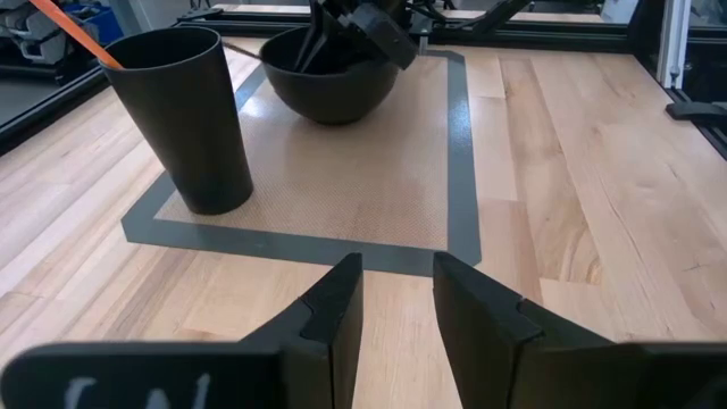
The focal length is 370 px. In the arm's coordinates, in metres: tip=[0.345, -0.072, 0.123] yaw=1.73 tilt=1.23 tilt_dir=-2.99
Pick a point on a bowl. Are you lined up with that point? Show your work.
Bowl: pixel (329, 84)
Spot straight below the gripper: below the image
Error right in the image ≈ -0.045 m
Error up in the image ≈ 0.264 m
Image right, in the arm's axes = (cos(yaw), sin(yaw)) = (cos(1.73), sin(1.73)) = (-0.159, 0.987)
Image up, in the arm's axes = (-sin(yaw), cos(yaw)) = (-0.987, -0.159)
Move = error right × image right + error up × image up = -0.045 × (-0.159, 0.987) + 0.264 × (-0.987, -0.159) = (-0.253, -0.086) m
Target = tip + move = (0.345, -0.072) + (-0.253, -0.086) = (0.092, -0.158) m
Length of the move = √((-0.253)² + (-0.086)²) = 0.267 m
Lined up (within 0.02 m)? 0.267 ≥ 0.02, so no
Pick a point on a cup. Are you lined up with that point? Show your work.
Cup: pixel (186, 114)
Spot straight below the gripper: below the image
Error right in the image ≈ -0.131 m
Error up in the image ≈ 0.158 m
Image right, in the arm's axes = (cos(yaw), sin(yaw)) = (cos(1.73), sin(1.73)) = (-0.159, 0.987)
Image up, in the arm's axes = (-sin(yaw), cos(yaw)) = (-0.987, -0.159)
Move = error right × image right + error up × image up = -0.131 × (-0.159, 0.987) + 0.158 × (-0.987, -0.159) = (-0.135, -0.154) m
Target = tip + move = (0.345, -0.072) + (-0.135, -0.154) = (0.210, -0.226) m
Length of the move = √((-0.135)² + (-0.154)²) = 0.205 m
Lined up (within 0.02 m)? 0.205 ≥ 0.02, so no
